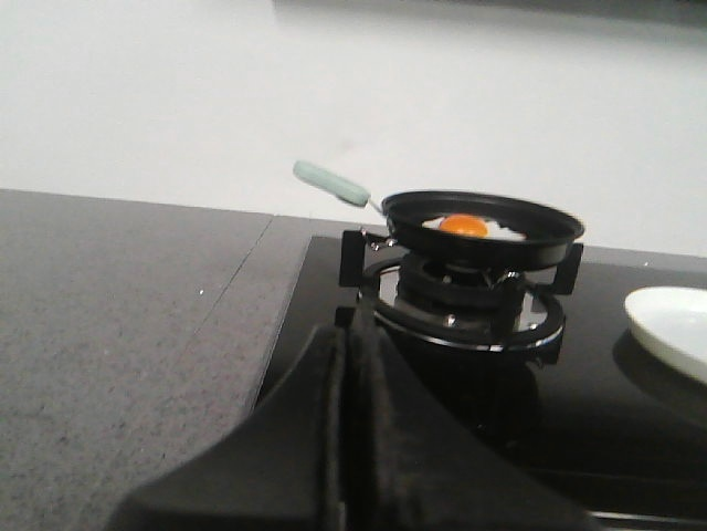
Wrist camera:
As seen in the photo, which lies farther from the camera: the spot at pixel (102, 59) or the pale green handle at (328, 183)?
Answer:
spot at pixel (102, 59)
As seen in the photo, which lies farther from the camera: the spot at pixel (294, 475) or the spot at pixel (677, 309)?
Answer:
spot at pixel (677, 309)
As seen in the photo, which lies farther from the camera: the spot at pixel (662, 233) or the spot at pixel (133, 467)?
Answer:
spot at pixel (662, 233)
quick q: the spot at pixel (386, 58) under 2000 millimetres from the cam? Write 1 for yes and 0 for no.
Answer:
1
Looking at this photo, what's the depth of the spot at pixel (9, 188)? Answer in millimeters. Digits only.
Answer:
738
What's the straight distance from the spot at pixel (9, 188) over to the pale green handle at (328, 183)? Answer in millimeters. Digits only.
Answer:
549
